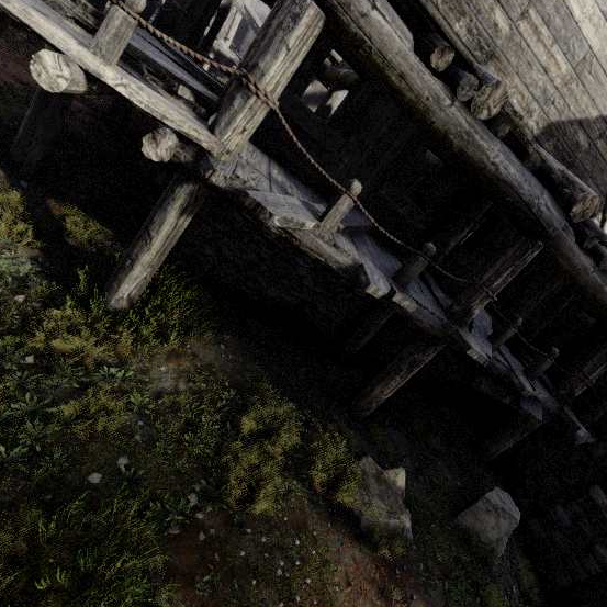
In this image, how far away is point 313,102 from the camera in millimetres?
18727

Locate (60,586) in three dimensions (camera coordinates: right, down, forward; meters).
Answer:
(-1.88, 2.20, 2.66)

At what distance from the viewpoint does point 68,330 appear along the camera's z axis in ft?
14.8

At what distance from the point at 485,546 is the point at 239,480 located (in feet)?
15.9

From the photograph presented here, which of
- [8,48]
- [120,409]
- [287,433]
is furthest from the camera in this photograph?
[8,48]

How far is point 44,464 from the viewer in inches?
132

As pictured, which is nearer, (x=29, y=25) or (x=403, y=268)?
(x=29, y=25)

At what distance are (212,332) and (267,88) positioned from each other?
11.8ft

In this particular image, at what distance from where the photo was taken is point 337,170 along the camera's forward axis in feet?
21.7

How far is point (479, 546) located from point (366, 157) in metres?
7.17

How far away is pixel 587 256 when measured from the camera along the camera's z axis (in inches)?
236

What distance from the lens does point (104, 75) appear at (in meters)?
3.48

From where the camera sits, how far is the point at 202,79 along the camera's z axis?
715 centimetres

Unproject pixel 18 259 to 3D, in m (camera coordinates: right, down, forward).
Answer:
(-4.01, -0.60, 5.02)

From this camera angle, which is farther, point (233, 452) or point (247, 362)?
point (247, 362)

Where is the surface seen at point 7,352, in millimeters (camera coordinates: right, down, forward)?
(-3197, 543, 3814)

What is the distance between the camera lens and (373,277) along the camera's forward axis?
4804 millimetres

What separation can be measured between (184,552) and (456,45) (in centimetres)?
622

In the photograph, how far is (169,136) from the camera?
3.65m

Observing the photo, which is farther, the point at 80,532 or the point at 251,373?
the point at 251,373

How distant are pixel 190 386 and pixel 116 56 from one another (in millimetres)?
3954

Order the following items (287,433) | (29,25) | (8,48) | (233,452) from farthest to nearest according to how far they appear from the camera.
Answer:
1. (8,48)
2. (287,433)
3. (233,452)
4. (29,25)

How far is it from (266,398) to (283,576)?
2420 mm
